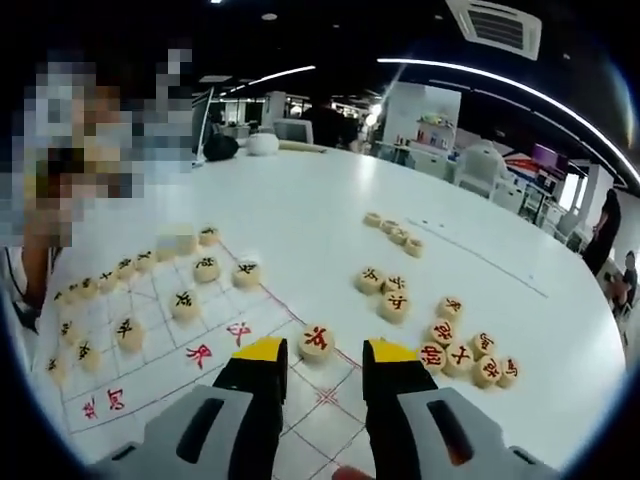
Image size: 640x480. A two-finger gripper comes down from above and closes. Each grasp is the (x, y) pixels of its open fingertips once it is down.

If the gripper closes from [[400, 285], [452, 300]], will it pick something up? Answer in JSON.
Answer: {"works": false, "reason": "finger_hits_object"}

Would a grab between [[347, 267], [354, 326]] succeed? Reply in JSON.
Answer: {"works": false, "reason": "slips"}

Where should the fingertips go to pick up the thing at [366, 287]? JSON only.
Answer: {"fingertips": [[344, 280], [419, 308]]}

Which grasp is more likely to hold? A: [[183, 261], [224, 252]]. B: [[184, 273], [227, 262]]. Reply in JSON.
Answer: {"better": "B", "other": "misses"}

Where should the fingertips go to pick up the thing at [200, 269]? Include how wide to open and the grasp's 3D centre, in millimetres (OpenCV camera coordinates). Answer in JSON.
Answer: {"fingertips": [[184, 279], [229, 265]], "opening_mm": 49, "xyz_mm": [-115, 30, 183]}

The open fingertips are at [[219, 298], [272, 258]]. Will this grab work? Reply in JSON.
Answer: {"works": true}

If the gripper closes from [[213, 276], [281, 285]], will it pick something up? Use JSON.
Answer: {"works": false, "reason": "blocked"}

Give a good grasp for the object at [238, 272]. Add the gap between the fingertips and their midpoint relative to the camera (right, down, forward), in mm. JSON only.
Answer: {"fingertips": [[222, 279], [271, 272]], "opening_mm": 49, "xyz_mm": [-73, 32, 188]}

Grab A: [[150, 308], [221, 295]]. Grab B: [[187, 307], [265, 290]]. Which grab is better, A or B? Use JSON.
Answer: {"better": "A", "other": "finger_hits_object"}

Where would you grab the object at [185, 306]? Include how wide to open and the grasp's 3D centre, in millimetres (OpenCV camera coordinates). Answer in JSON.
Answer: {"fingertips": [[164, 320], [207, 295]], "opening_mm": 47, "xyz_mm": [-116, 55, 143]}

